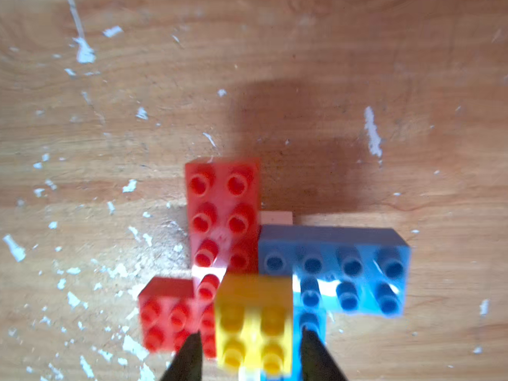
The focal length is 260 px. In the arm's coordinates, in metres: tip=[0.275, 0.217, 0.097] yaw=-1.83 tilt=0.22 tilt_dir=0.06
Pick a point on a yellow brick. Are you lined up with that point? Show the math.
Yellow brick: pixel (252, 303)
Spot straight below the gripper: (254, 345)
Offset right in the image: about -0.002 m
Offset up in the image: about 0.014 m
Image right, in the arm's axes = (cos(yaw), sin(yaw)) = (cos(-1.83), sin(-1.83)) = (-0.256, -0.967)
Image up, in the arm's axes = (-sin(yaw), cos(yaw)) = (0.967, -0.256)
Move = offset right * image right + offset up * image up = -0.002 * (-0.256, -0.967) + 0.014 * (0.967, -0.256) = (0.014, -0.002) m
New position = tip + move = (0.275, 0.217) + (0.014, -0.002) = (0.289, 0.215) m
Distance to move = sqrt(0.014^2 + (-0.002)^2) = 0.014 m
Lined up (within 0.02 m)? 0.014 < 0.02, so yes
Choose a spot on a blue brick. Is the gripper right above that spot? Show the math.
Blue brick: pixel (347, 267)
Spot straight below the gripper: (254, 345)
Offset right in the image: about 0.038 m
Offset up in the image: about 0.020 m
Image right, in the arm's axes = (cos(yaw), sin(yaw)) = (cos(-1.83), sin(-1.83)) = (-0.256, -0.967)
Image up, in the arm's axes = (-sin(yaw), cos(yaw)) = (0.967, -0.256)
Move = offset right * image right + offset up * image up = 0.038 * (-0.256, -0.967) + 0.020 * (0.967, -0.256) = (0.010, -0.042) m
New position = tip + move = (0.275, 0.217) + (0.010, -0.042) = (0.285, 0.175) m
Distance to move = sqrt(0.010^2 + (-0.042)^2) = 0.043 m
Lined up (within 0.02 m)? 0.043 >= 0.02, so no
